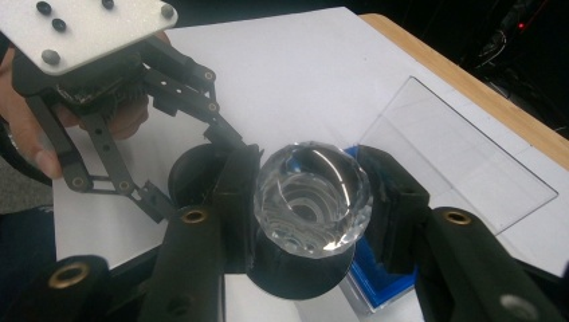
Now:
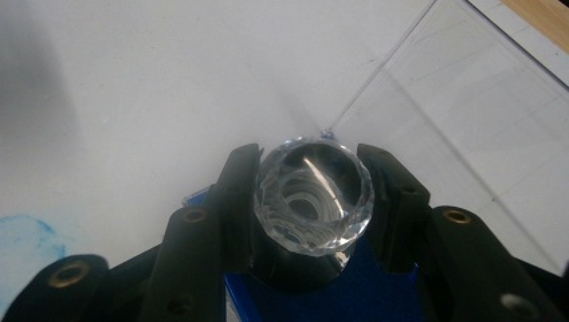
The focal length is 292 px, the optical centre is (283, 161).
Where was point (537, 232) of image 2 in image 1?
[477, 205]
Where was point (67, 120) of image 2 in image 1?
hidden
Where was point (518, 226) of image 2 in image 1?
[467, 201]
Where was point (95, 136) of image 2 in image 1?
hidden
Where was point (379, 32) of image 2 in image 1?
[381, 100]
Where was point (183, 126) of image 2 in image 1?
[275, 140]
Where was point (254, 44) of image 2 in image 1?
[310, 102]
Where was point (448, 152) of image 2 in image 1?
[425, 163]
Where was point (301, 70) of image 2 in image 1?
[338, 117]
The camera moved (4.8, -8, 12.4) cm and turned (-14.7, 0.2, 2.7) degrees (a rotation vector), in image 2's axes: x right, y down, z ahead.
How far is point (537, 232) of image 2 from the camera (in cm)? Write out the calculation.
Same point in image 1: (477, 205)
Lens distortion: small
With the camera's turn undone = (477, 205) rotated by (14.7, -0.2, -2.7) degrees = (475, 120)
Parallax in y = 120 - 232 = -112 px
Pixels from centre = 120 - 161 = -41 px
Depth = (focal length · move down - pixels from centre · move ahead) / parallax = (292 · (-8) - (-41) · 12.4) / (-112) = (-2336 - (-508.4)) / (-112) = -1827.6 / (-112) = 16.3 cm
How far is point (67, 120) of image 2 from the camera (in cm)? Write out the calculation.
Same point in image 1: hidden, so can't triangulate
Estimated depth ≈ 16.9 cm
